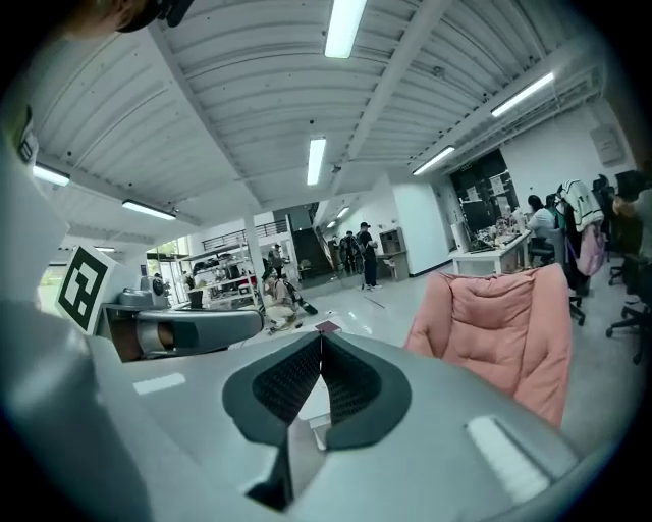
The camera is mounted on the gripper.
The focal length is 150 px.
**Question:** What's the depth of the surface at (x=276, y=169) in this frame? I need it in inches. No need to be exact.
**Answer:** 101

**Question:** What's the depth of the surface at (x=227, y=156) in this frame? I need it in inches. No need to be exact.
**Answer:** 70

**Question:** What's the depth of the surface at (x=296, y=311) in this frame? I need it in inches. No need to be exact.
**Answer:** 116

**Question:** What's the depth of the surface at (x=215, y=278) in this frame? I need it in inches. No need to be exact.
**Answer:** 130

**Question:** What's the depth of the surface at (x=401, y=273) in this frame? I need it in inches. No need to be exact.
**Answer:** 141

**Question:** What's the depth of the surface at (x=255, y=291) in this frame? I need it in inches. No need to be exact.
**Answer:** 134

